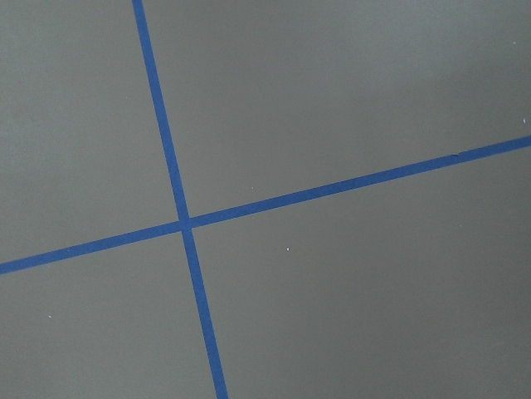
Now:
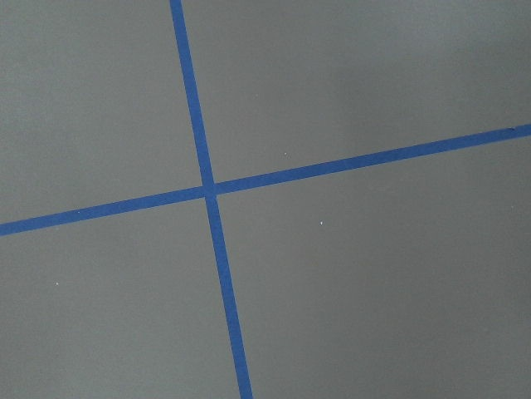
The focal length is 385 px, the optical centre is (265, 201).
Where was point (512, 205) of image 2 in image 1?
[460, 224]
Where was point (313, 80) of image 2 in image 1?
[274, 121]
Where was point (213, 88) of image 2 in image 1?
[185, 133]
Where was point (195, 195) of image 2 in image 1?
[172, 230]
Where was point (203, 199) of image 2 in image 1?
[180, 232]
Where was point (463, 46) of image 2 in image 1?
[407, 84]
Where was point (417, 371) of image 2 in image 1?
[383, 383]
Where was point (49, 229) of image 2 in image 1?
[41, 267]
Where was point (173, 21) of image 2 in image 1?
[148, 75]
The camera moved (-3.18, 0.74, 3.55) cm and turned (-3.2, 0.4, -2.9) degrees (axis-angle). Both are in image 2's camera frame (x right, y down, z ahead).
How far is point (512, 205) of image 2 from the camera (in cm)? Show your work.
Match in image 1: (460, 224)
Lens distortion: small
Corrected for the turn = (460, 224) rotated by (3.2, -0.4, 2.9) degrees = (455, 212)
Shift in x = 455 − 512 = -57 px
Pixels from centre = 455 − 265 = 190 px
Depth = (focal length × move right − pixels from centre × move ahead) / shift = (385 × (-3.18) − 190 × 3.55) / (-57) = (-1224.3 − 674.5) / (-57) = -1898.8 / (-57) = 33.3 cm
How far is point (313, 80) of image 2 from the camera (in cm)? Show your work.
Match in image 1: (274, 121)
Lens distortion: small
Corrected for the turn = (274, 121) rotated by (3.2, -0.4, 2.9) degrees = (276, 99)
Shift in x = 276 − 313 = -37 px
Pixels from centre = 276 − 265 = 11 px
Depth = (focal length × move right − pixels from centre × move ahead) / shift = (385 × (-3.18) − 11 × 3.55) / (-37) = (-1224.3 − 39.05) / (-37) = -1263.35 / (-37) = 34.1 cm
